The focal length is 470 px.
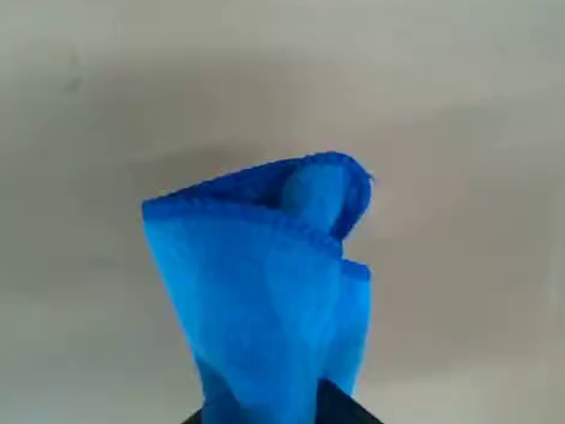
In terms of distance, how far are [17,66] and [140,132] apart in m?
0.07

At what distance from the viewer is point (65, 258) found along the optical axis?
11.36 inches

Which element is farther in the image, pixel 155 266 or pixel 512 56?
pixel 155 266

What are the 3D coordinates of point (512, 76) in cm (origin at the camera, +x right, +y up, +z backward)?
(12.2, 7.2, -24.0)

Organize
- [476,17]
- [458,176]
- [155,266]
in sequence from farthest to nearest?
[155,266]
[458,176]
[476,17]

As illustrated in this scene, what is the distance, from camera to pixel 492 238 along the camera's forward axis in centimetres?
27.6

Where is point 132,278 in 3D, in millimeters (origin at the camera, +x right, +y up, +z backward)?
(-92, -42, -293)

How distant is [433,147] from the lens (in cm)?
25.6

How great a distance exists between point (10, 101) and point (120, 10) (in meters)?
0.08

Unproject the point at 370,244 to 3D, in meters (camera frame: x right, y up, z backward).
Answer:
(0.053, -0.020, -0.279)

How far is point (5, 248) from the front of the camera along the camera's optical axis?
0.29m

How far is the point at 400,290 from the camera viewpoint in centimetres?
29.1

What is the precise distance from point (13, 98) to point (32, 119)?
0.50 inches

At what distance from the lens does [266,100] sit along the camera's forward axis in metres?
0.25

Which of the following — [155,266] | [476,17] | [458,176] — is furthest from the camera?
[155,266]

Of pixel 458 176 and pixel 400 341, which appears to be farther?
pixel 400 341

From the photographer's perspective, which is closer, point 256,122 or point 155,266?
point 256,122

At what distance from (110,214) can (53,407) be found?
0.535ft

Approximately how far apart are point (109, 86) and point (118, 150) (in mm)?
33

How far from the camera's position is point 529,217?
269 mm

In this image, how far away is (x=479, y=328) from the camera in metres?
0.30

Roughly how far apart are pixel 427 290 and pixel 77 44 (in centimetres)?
24.1

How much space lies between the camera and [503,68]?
239mm
